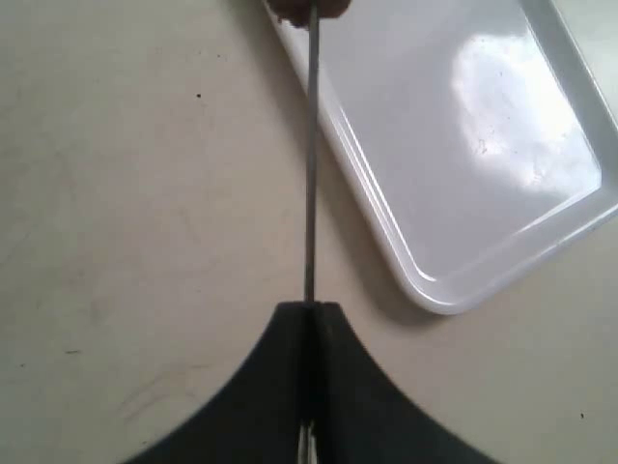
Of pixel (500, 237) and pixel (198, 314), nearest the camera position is pixel (198, 314).
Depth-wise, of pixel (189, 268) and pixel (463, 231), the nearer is pixel (189, 268).
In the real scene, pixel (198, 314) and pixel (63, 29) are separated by 5 inches, point to point.
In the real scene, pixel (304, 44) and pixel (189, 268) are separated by 5 inches, point to point.
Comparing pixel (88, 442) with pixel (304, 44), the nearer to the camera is pixel (88, 442).
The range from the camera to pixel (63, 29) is 8 inches.
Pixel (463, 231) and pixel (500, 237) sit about 1 inch from each other.
